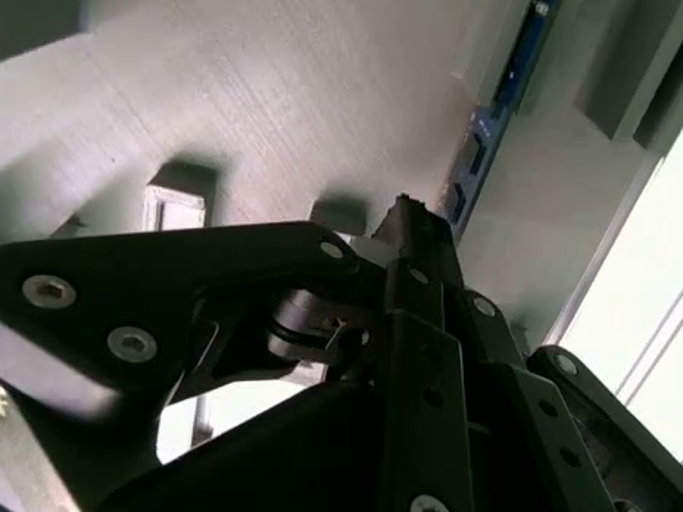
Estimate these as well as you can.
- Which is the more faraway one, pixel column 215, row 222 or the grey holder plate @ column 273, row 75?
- Pixel column 215, row 222 sits farther back.
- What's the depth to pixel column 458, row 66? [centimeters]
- Pixel column 458, row 66 sits about 15.7 centimeters away.
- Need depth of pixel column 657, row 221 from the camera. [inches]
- Around 7.1 inches.
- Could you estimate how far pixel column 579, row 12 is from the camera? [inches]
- 5.8 inches.
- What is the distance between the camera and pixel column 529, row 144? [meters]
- It's about 0.166 meters away.
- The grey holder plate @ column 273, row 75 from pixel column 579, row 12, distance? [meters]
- The distance is about 0.082 meters.
